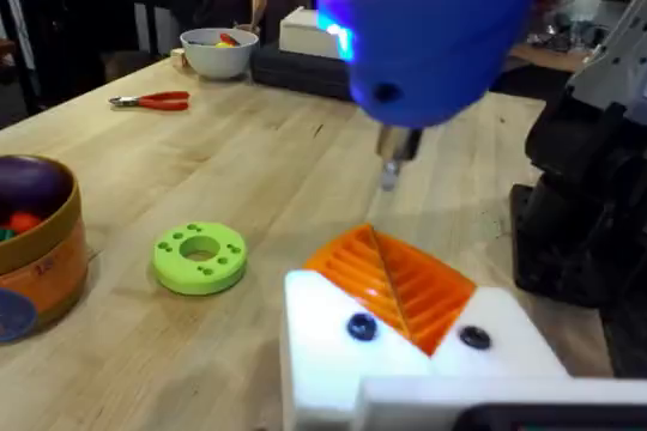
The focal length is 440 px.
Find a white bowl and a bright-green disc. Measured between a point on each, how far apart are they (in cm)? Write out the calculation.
White bowl: pixel (217, 50), depth: about 79.3 cm
Bright-green disc: pixel (199, 256), depth: about 42.3 cm
Offset in the image plane: about 34.4 cm
Depth offset = 79.3 - 42.3 = 37.0 cm
Distance = sqrt(offset in the image plane^2 + depth offset^2) = sqrt(34.4^2 + 37.0^2) = 50.5 cm
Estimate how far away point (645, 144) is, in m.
0.356
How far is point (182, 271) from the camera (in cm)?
38.2
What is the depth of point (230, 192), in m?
0.531
